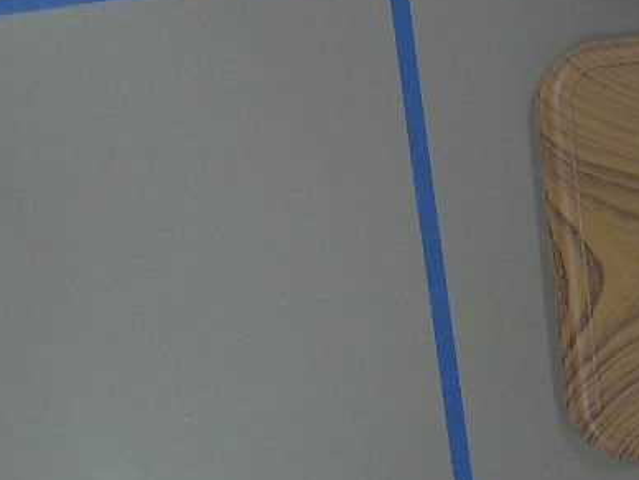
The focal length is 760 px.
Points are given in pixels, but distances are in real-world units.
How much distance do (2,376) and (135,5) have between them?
0.694ft

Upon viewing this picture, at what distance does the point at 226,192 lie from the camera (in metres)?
0.42

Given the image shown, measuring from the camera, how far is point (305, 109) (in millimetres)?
408

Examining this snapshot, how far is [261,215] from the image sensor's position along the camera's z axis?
0.41 m

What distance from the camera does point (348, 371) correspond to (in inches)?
16.38

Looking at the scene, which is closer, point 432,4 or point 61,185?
point 432,4

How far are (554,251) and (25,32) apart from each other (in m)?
0.30

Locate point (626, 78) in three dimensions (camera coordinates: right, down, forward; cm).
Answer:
(15.7, -8.3, 37.6)

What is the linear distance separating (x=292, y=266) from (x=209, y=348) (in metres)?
0.06

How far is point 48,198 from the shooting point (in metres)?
0.42

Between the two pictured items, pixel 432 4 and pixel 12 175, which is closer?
pixel 432 4

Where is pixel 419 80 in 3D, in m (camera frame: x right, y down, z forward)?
(0.053, -0.085, 0.401)

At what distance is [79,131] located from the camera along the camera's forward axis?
0.42 meters

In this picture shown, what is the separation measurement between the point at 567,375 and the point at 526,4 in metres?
0.20

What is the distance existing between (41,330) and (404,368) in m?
0.20

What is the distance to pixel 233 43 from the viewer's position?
0.41 meters

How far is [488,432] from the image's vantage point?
41.0 cm

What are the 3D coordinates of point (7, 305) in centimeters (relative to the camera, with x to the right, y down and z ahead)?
(-16.6, 3.5, 43.2)

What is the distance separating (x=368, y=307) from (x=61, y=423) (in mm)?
176

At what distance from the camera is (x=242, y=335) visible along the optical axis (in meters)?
0.42
